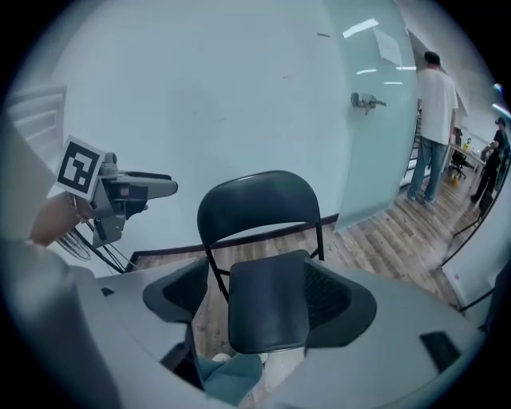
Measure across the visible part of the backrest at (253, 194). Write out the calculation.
Real size ~ 17.0 cm
Edge pixels: (249, 176), (260, 225)
Size in the image = sqrt((260 - 249)**2 + (225 - 176)**2) = 50 px
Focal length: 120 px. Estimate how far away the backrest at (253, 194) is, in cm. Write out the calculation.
Depth = focal length * real size / size in the image = 120 * 17.0 / 50 = 40.8 cm
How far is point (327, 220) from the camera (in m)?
1.054
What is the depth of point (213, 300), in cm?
75.1
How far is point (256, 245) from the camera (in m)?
1.099
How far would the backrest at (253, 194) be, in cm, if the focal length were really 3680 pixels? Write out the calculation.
Depth = focal length * real size / size in the image = 3680 * 17.0 / 50 = 1251.2 cm
